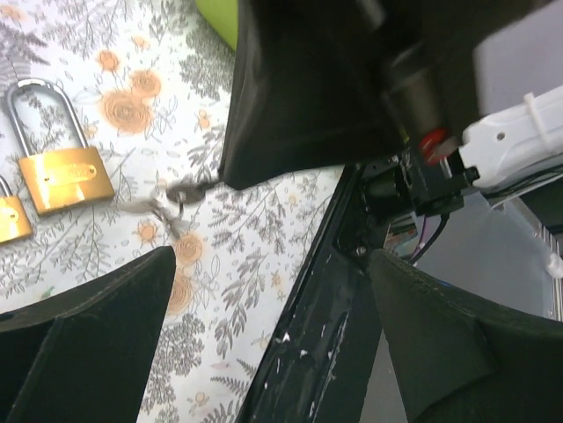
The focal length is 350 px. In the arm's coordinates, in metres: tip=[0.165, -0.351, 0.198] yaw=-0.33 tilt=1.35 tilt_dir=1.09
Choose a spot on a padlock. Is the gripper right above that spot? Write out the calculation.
Padlock: pixel (69, 176)
Going straight down, the gripper lands at: (157, 310)
Error right in the picture: about -0.086 m
Error up in the picture: about 0.090 m
Picture right, in the arm's axes = (cos(yaw), sin(yaw)) = (cos(-0.33), sin(-0.33)) = (0.946, -0.324)
Picture up, in the arm's axes = (-sin(yaw), cos(yaw)) = (0.324, 0.946)
Move = error right * picture right + error up * picture up = -0.086 * (0.946, -0.324) + 0.090 * (0.324, 0.946) = (-0.052, 0.113) m
Goal = tip + move = (0.165, -0.351) + (-0.052, 0.113) = (0.113, -0.238) m
Length of the move = sqrt((-0.052)^2 + 0.113^2) = 0.124 m
Lined up (within 0.02 m)? 0.124 >= 0.02, so no
